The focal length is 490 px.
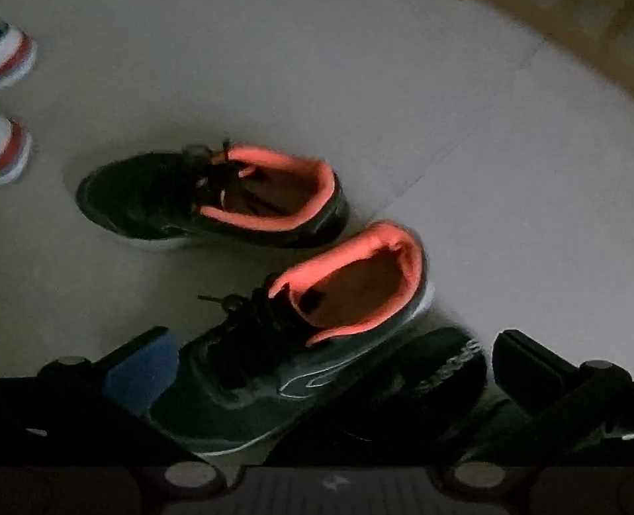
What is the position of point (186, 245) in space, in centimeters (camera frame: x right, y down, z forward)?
(-13.5, -1.1, 50.2)

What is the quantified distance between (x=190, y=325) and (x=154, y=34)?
0.42 meters

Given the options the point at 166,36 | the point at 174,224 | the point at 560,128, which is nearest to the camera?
the point at 174,224

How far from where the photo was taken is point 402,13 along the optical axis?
58.9cm

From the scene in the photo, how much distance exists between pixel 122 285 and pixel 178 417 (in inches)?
6.89

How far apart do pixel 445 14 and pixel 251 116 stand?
295 millimetres

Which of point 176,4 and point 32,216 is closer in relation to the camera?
point 32,216

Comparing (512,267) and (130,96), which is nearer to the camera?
(512,267)

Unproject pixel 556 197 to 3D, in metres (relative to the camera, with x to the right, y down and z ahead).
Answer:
(0.255, -0.060, 0.481)

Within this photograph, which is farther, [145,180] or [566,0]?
[566,0]

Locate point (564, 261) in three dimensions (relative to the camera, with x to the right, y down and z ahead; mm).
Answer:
(250, 7, 458)

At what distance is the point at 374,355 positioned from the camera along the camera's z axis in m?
0.42

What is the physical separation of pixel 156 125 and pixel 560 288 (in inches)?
19.18

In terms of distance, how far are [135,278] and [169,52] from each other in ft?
1.03

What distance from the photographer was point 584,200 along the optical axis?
0.48 m

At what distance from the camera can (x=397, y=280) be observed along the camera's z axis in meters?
0.39

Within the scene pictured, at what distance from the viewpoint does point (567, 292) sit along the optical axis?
44.6cm

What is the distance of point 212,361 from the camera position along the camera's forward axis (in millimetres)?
386

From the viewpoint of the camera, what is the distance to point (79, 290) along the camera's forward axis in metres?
0.49

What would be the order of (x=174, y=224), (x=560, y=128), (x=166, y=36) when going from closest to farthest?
(x=174, y=224), (x=560, y=128), (x=166, y=36)

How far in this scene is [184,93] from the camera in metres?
0.57

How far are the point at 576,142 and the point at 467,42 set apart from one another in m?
0.19

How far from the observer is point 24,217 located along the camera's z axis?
0.53 metres
